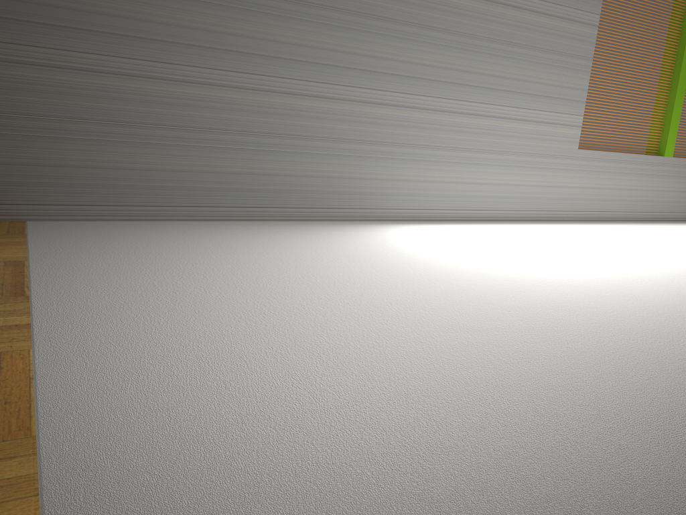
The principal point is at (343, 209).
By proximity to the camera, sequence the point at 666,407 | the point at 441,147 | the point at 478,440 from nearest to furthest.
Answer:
the point at 478,440 < the point at 666,407 < the point at 441,147

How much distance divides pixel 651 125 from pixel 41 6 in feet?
18.4

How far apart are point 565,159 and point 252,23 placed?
3.08 meters

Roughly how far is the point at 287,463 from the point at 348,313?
41.5 inches

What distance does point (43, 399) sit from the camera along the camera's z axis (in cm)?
149

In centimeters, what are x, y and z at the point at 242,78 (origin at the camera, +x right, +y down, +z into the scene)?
(-64, -84, 377)

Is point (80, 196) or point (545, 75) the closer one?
point (80, 196)

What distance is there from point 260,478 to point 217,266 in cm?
165

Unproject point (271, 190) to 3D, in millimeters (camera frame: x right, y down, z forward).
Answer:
(-483, -135, 4008)

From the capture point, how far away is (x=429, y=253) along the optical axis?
358 centimetres

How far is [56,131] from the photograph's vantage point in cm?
332

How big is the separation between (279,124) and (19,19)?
1588mm

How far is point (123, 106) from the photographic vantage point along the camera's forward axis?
347 cm

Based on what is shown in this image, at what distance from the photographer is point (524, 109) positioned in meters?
4.95

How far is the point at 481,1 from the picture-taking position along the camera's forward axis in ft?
14.8

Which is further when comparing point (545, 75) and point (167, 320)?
point (545, 75)

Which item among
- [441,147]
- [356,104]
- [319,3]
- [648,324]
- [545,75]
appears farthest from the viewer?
[545,75]

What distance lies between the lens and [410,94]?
4.38 meters

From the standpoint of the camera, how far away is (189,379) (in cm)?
168

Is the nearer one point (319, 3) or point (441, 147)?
point (319, 3)

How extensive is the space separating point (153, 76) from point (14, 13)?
2.49 ft

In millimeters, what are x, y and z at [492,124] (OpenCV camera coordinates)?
(1211, -695, 4810)

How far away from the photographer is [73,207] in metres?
3.44
